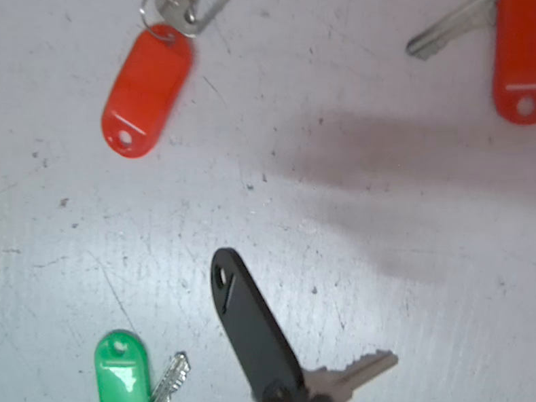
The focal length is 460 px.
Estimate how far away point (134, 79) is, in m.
0.166
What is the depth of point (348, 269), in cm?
17.5
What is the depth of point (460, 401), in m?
0.180
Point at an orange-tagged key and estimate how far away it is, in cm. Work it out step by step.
Pixel: (153, 74)
Opposite edges: (117, 152), (173, 28)
Apparent size = sqrt((173 - 117)^2 + (152 - 28)^2) = 136 px
True size ≈ 4.9 cm
Distance from the camera = focal length * true size / apparent size = 460 * 4.9 / 136 = 16.6 cm
